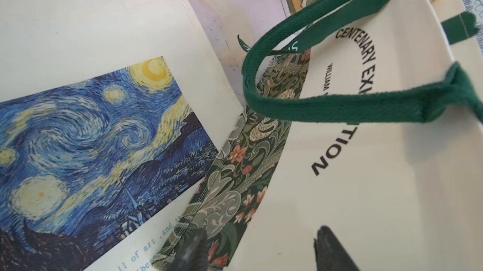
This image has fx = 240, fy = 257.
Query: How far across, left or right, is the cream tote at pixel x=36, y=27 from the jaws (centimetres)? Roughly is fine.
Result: I need to move sideways to line up with the cream tote at pixel x=36, y=27, and the move is 22 centimetres to the left.
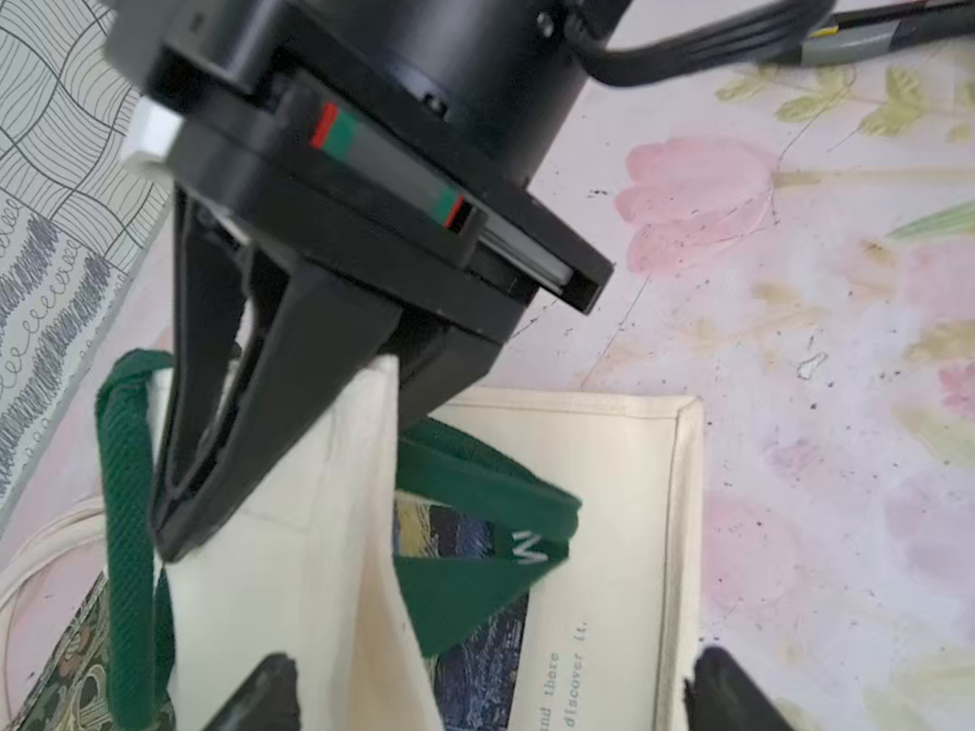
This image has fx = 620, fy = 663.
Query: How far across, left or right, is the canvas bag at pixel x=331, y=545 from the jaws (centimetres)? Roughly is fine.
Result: I need to move sideways to line up with the canvas bag at pixel x=331, y=545, and the move is 3 centimetres to the left.
